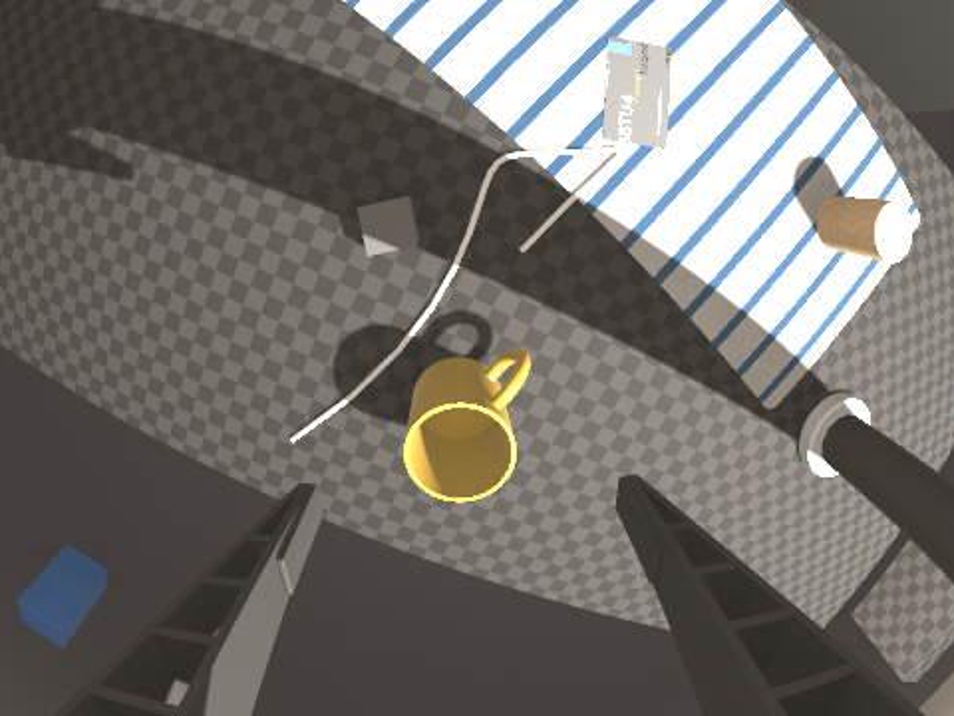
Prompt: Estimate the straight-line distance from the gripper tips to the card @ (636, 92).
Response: about 35.6 cm

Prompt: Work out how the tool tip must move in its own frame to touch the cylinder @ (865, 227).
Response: 32.0 cm to the right / 7.4 cm up / 22.3 cm forward

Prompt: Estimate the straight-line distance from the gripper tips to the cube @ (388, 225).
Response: about 26.0 cm

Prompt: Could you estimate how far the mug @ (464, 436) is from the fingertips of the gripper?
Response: about 30.6 cm

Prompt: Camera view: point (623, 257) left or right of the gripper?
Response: right

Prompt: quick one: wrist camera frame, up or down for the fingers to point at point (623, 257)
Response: up

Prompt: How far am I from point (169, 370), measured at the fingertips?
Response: about 38.8 cm

